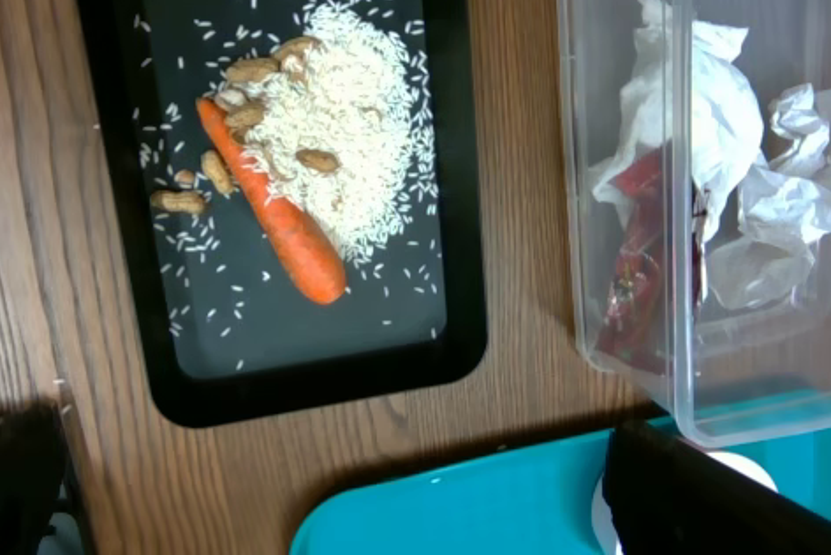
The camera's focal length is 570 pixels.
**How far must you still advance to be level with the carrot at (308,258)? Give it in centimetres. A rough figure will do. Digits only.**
20

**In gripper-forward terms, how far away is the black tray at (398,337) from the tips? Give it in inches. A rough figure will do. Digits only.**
9

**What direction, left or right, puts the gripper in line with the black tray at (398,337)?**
right

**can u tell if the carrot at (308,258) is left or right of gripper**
left

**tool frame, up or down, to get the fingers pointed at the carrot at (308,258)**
down

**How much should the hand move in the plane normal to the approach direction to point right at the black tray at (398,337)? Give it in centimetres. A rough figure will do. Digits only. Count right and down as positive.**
[4, 14]

